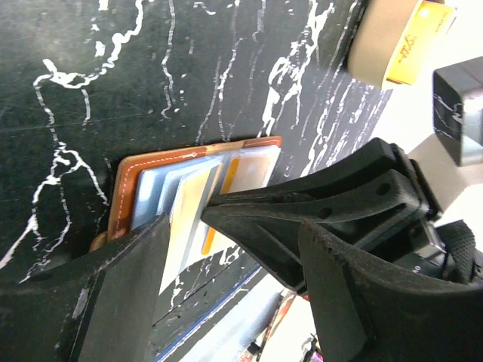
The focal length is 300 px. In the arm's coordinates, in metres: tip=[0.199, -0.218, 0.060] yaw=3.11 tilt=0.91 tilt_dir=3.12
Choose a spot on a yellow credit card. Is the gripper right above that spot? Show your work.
Yellow credit card: at (433, 19)
Where the gripper would land: (183, 188)
Gap right in the image ≈ 0.358 m
Gap up in the image ≈ -0.007 m (as if seen from straight overhead; perspective puts the point's pixel above the landing spot)
Image right, in the arm's axes = (cos(yaw), sin(yaw)) = (cos(3.11), sin(3.11)) = (-1.000, 0.032)
Image up, in the arm's axes = (-sin(yaw), cos(yaw)) = (-0.032, -1.000)
Move = gap right * image right + gap up * image up = 0.358 * (-1.000, 0.032) + (-0.007) * (-0.032, -1.000) = (-0.358, 0.018) m
New position = tip + move = (0.199, -0.218) + (-0.358, 0.018) = (-0.159, -0.200) m
Distance to move = sqrt((-0.358)^2 + 0.018^2) = 0.358 m
Lined up (within 0.02 m)? 0.358 >= 0.02, so no
